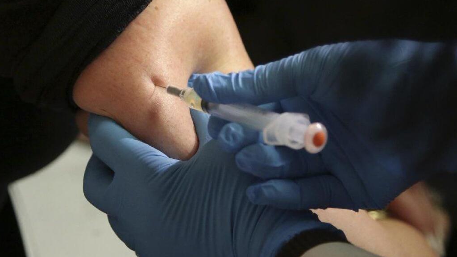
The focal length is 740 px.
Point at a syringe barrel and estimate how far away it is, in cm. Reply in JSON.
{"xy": [242, 114], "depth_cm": 43.7}
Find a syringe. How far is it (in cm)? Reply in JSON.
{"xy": [262, 121], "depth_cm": 42.4}
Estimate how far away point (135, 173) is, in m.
0.486
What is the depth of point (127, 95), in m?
0.501
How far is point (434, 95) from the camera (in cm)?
37.4
